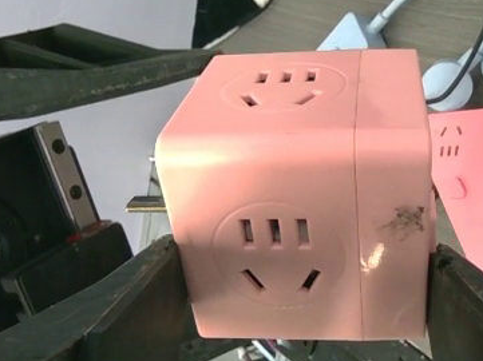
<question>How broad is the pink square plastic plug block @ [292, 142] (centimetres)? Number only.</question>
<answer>5.7</answer>
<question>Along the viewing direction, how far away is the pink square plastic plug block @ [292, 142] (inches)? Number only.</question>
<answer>4.8</answer>
